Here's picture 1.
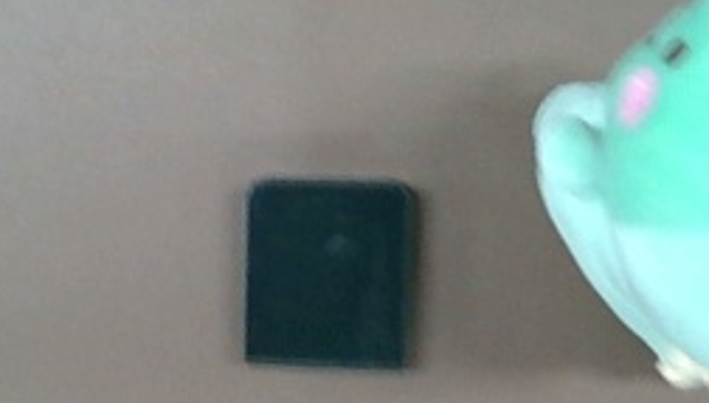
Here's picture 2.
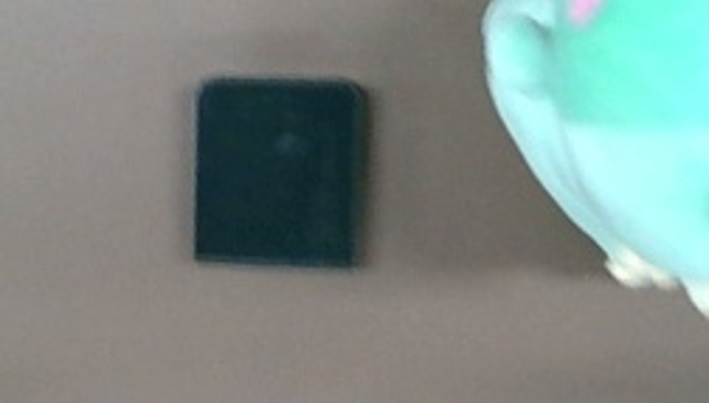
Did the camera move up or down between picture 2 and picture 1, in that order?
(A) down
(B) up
B
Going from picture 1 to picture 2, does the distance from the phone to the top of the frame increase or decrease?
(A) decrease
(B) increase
A
